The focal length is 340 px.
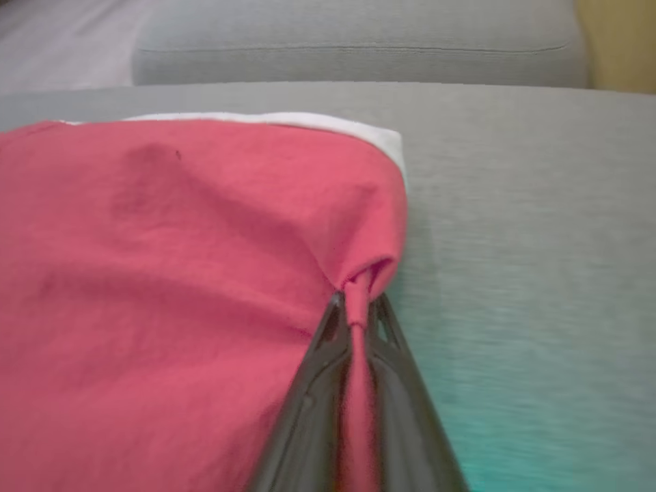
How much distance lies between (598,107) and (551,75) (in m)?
0.17

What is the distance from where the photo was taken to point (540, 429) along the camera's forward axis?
0.322 feet

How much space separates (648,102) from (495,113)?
0.12 metres

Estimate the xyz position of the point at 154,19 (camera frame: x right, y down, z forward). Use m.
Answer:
(-0.230, -0.301, 0.480)

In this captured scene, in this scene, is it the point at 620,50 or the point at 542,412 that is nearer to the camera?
the point at 542,412

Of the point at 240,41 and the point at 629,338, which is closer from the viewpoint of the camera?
the point at 629,338

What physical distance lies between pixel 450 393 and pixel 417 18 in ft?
1.33

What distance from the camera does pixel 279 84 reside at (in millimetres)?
279

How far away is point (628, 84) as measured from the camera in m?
0.33

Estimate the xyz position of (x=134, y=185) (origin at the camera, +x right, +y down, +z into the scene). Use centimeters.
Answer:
(-8.3, -2.6, 15.4)

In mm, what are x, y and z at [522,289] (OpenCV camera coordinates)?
(79, 17, 130)

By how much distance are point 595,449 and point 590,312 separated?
0.166ft

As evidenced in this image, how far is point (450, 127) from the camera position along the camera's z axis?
211 millimetres

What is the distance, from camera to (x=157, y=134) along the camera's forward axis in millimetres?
173

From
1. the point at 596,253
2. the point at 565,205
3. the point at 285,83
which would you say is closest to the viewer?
the point at 596,253

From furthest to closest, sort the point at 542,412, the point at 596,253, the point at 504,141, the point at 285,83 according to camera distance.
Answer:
the point at 285,83 > the point at 504,141 > the point at 596,253 > the point at 542,412

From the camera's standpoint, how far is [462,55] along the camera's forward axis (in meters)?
0.35

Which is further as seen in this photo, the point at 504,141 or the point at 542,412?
the point at 504,141

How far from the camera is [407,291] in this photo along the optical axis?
13.5cm

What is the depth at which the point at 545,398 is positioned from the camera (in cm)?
10.4

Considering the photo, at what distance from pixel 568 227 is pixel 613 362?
6.5 centimetres

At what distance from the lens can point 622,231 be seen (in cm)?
14.4

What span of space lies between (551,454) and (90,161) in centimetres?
21.0
